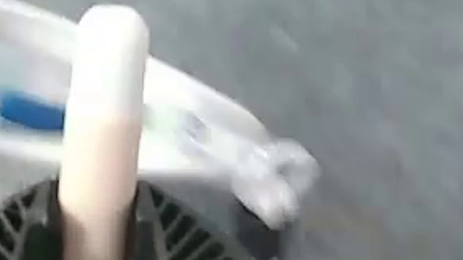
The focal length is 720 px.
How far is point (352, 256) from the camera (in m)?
0.382
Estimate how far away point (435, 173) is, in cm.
40.7
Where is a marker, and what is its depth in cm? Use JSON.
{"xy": [96, 128], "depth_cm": 12.2}
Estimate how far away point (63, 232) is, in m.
0.129
